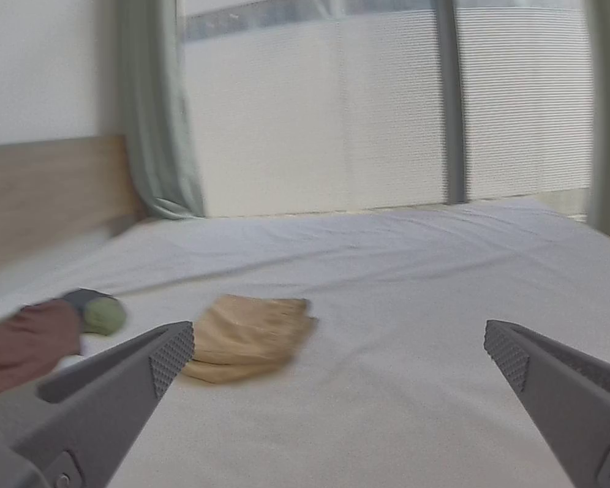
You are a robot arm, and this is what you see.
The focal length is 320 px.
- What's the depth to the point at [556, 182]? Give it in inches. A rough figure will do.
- About 51 inches
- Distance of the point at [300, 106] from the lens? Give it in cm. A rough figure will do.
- About 149 centimeters
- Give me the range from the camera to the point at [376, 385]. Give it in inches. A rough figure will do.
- About 20 inches
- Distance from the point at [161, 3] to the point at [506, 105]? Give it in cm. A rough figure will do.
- About 180 centimeters
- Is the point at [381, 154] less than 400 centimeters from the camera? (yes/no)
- Yes
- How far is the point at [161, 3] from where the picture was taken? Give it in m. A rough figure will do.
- About 1.22 meters
